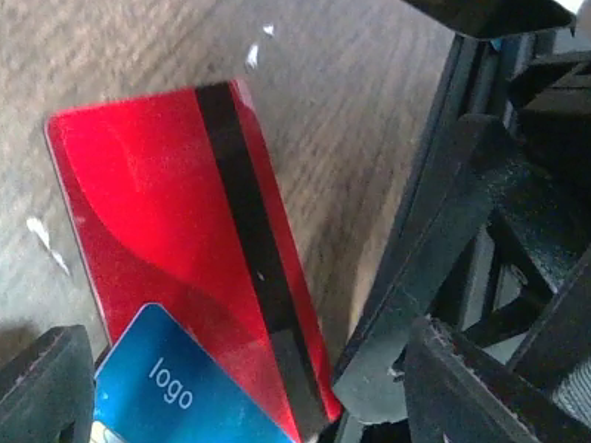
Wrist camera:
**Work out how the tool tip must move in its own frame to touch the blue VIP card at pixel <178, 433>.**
left 0.014 m / down 0.025 m / forward 0.006 m

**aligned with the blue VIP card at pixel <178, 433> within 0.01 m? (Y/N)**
N

